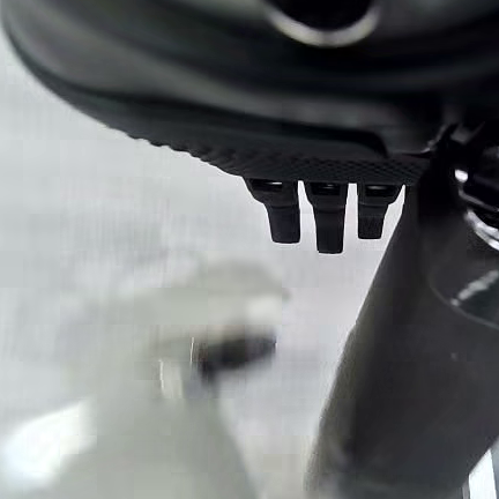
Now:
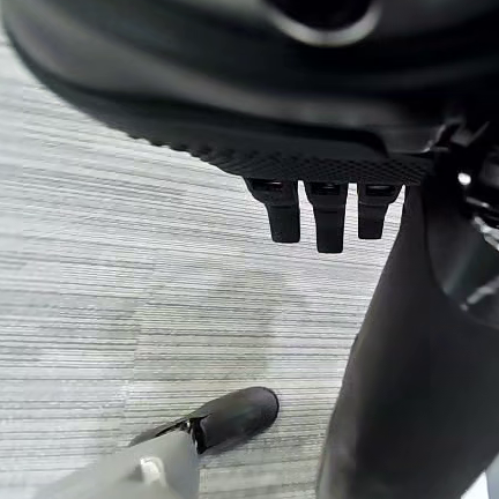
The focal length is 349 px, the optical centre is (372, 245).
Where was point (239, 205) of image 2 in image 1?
hidden
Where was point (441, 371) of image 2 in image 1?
on the gripper
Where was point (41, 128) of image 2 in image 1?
hidden
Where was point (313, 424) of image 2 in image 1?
[326, 331]
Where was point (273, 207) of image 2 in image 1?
on the gripper
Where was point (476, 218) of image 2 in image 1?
on the gripper
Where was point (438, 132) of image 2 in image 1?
on the gripper
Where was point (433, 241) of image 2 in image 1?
on the gripper
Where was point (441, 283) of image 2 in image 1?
on the gripper
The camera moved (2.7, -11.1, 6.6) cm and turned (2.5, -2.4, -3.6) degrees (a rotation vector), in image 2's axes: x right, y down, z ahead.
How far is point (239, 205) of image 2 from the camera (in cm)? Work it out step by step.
Match in image 1: hidden, so can't triangulate
Estimated depth: about 61.2 cm
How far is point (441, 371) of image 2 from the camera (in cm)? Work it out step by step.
Match in image 1: it moves with the camera, so can't triangulate
Estimated depth: about 8.8 cm
